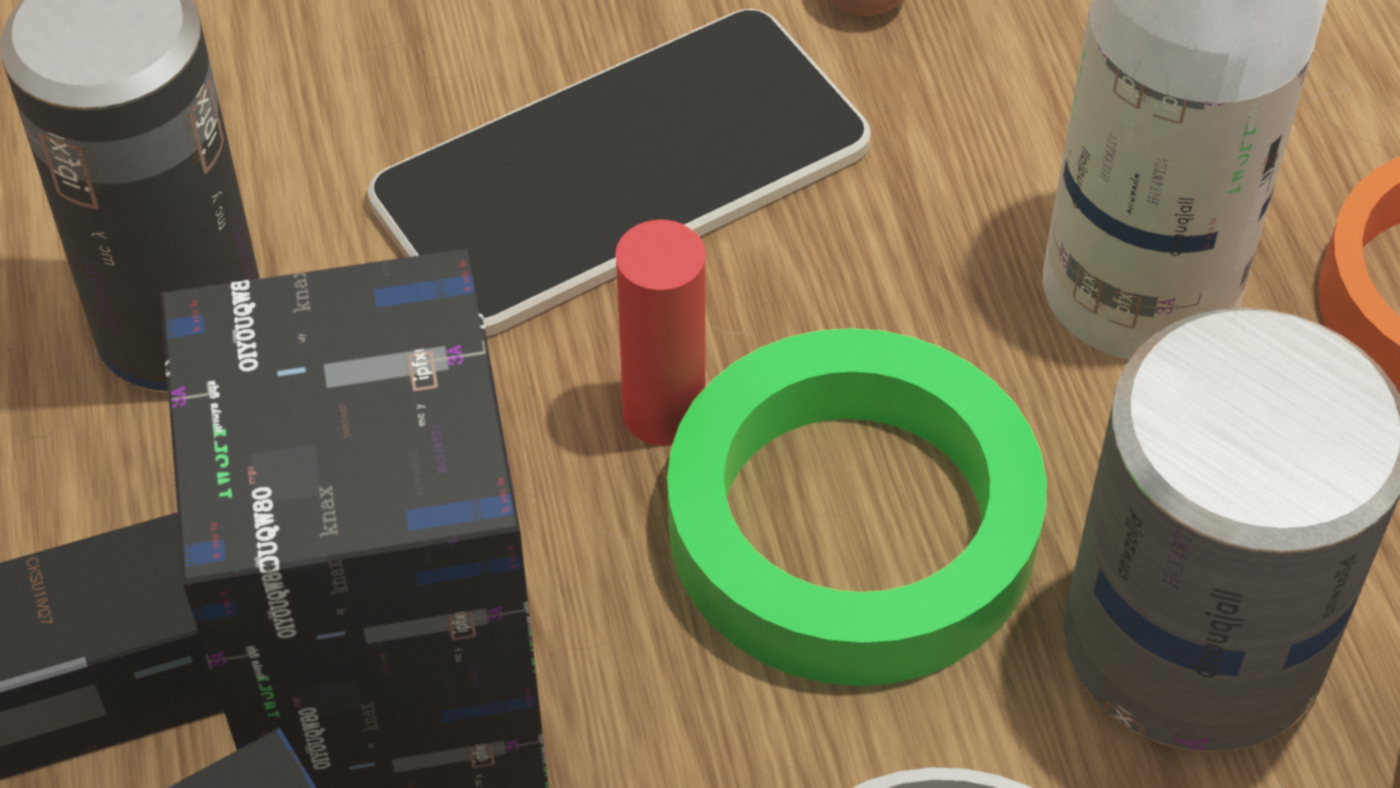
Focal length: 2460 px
farther target (the box at <355, 523>, pixel <1297, 124>): pixel <1297, 124>
depth to pixel <616, 615>: 70.1 centimetres
farther from viewpoint the can at <129, 162> vs pixel <397, 334>: the can at <129, 162>
dist the cylinder at <660, 326> to the box at <355, 523>: 22.6 centimetres
pixel <541, 531> depth value: 71.8 centimetres
pixel <1173, 460> compared to the cylinder at <660, 326>, nearer: pixel <1173, 460>
pixel <1095, 439> or pixel <237, 344> farther away: pixel <1095, 439>
